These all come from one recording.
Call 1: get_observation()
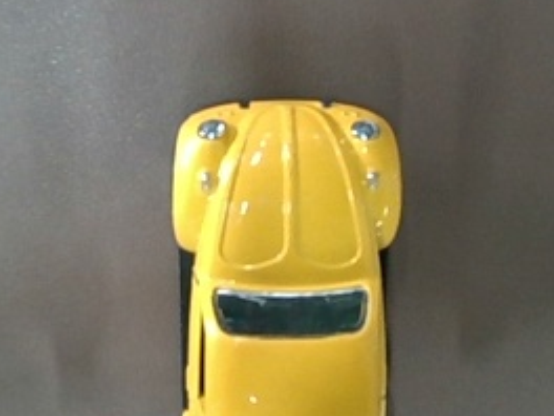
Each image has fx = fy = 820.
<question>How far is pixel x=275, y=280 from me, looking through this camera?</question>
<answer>Pixel x=275, y=280 sits about 15.7 cm away.</answer>
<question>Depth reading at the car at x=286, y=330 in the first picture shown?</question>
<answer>The depth is 15.5 cm.</answer>
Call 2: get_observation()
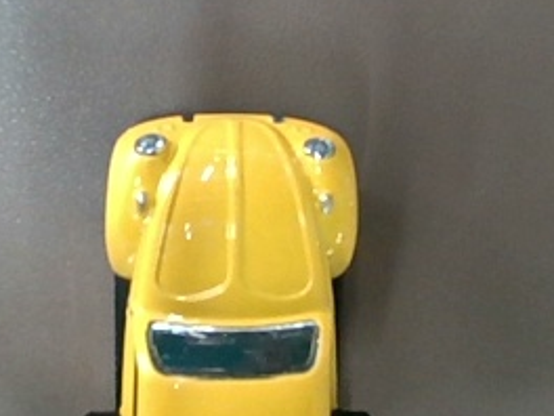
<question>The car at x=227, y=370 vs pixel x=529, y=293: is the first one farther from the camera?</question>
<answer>No.</answer>
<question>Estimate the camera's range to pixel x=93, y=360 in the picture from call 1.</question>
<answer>Approximately 18.8 cm.</answer>
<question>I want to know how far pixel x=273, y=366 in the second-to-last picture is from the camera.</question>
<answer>The camera is 15.5 cm from pixel x=273, y=366 in the second-to-last picture.</answer>
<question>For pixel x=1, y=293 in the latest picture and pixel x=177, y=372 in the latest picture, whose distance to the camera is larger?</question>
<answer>It would be pixel x=1, y=293 in the latest picture.</answer>
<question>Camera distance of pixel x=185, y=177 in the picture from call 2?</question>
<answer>Depth: 14.1 cm.</answer>
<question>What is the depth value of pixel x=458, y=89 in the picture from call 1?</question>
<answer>Somewhere near 17.9 cm.</answer>
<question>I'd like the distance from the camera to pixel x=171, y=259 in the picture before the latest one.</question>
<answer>18.4 cm or so.</answer>
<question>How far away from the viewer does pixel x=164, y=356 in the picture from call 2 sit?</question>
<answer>13.7 cm or so.</answer>
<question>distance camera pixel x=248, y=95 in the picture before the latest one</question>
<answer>About 17.6 cm from the camera.</answer>
